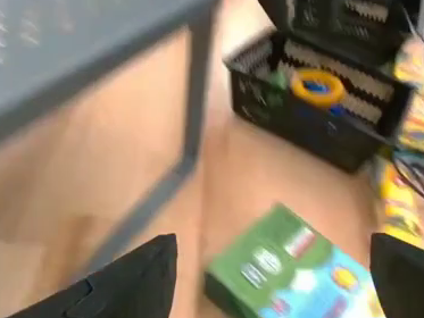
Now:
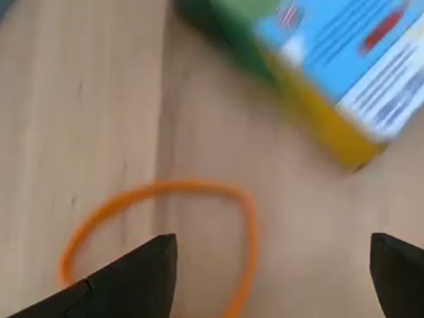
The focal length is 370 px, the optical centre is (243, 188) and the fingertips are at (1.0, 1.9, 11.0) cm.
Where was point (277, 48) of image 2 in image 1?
out of view
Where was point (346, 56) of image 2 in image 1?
out of view
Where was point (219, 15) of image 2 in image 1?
[238, 302]
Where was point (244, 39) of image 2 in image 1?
[253, 317]
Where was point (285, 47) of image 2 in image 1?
out of view
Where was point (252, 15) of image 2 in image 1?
[259, 304]
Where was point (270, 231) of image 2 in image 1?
out of view
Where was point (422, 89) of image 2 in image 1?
out of view
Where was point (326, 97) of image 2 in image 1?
out of view
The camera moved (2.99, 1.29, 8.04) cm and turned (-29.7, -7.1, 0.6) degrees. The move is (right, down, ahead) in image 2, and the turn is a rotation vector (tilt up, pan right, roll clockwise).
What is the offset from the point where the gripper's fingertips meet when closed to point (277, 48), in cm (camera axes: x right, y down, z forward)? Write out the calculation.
Match in image 1: out of view, so can't triangulate
Depth ~ 11.4 cm
Right of the camera = (x - centre x) * depth / focal length = (277 - 243) * 11.4 / 370 = 1.0 cm
Down from the camera = (y - centre y) * depth / focal length = (48 - 188) * 11.4 / 370 = -4.3 cm
Offset = (right, down, depth) - fingertips = (1.0, -4.3, 11.4) - (1.0, 1.9, 11.0) = (0.0, -6.2, 0.4) cm
Between the fingers? no
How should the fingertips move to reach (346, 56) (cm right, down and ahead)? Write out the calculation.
Match in image 1: out of view, so can't triangulate
Depth ~ 11.6 cm
Right of the camera = (x - centre x) * depth / focal length = (346 - 243) * 11.6 / 370 = 3.2 cm
Down from the camera = (y - centre y) * depth / focal length = (56 - 188) * 11.6 / 370 = -4.1 cm
Offset = (right, down, depth) - fingertips = (3.2, -4.1, 11.6) - (1.0, 1.9, 11.0) = (2.2, -6.0, 0.6) cm
Between the fingers? no
